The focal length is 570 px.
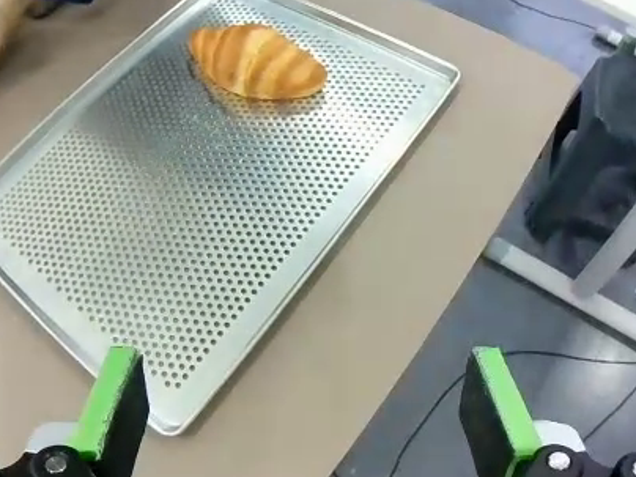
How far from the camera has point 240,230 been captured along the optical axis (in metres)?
0.454

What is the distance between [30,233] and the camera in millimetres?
461

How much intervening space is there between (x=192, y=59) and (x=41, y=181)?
194 millimetres

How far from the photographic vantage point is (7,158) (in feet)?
1.593

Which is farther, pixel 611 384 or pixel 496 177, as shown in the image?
pixel 611 384

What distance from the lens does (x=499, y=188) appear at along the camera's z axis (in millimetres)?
465

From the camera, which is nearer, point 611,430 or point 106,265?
point 106,265

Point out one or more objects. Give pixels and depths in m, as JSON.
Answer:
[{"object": "tray", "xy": [162, 247], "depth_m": 0.450}]

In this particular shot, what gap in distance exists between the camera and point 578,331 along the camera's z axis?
130.2 cm

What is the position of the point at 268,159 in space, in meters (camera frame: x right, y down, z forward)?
(-0.043, -0.067, 0.485)

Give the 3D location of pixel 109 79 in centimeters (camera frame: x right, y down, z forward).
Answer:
(-21.4, -16.0, 54.1)

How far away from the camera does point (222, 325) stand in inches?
16.45

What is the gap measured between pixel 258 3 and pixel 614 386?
1.192 metres

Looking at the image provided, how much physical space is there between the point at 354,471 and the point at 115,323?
3.056 feet

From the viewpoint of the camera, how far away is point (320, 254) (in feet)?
1.412

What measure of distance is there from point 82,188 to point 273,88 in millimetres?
194

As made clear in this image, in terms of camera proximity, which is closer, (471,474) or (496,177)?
(496,177)

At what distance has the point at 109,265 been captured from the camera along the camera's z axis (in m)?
0.444
